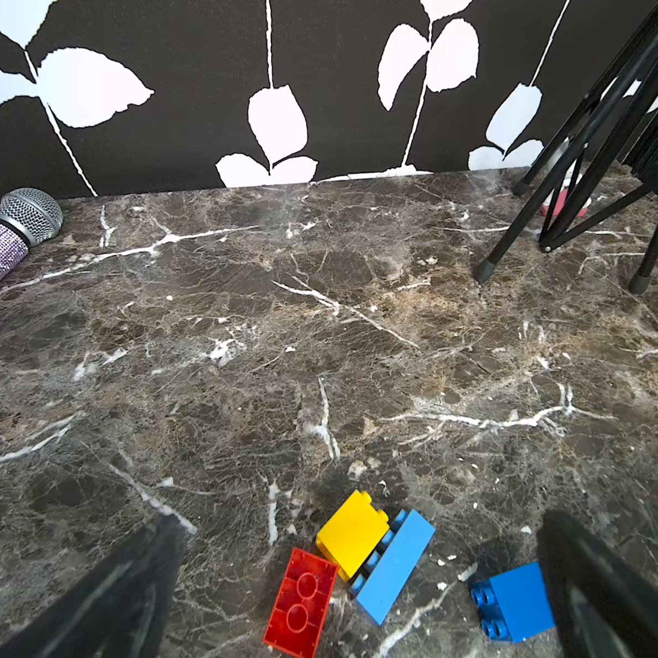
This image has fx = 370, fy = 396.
| finger alignment to the blue brick at 389,567 (millimetres) | 23 right, 149 down |
| the yellow brick at 349,535 vertical offset from gripper line, end-effector frame (millimetres) | 139 down |
| fingertip advance needed to reach the yellow brick at 349,535 (millimetres) | 93 |
| approach-axis distance from the jaw tips to the blue brick at 389,567 (millimetres) | 80 |
